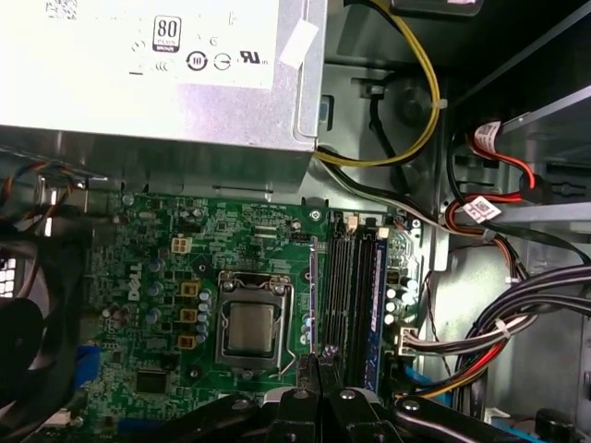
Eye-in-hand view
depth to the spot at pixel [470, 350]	21.4 cm
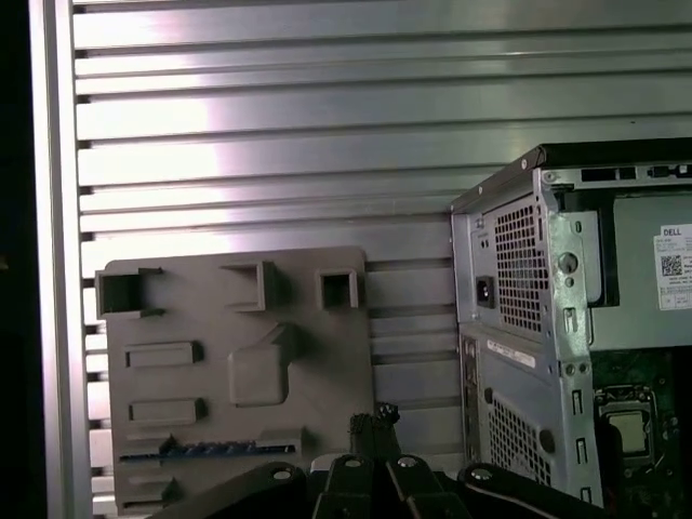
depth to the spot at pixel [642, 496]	35.0 cm
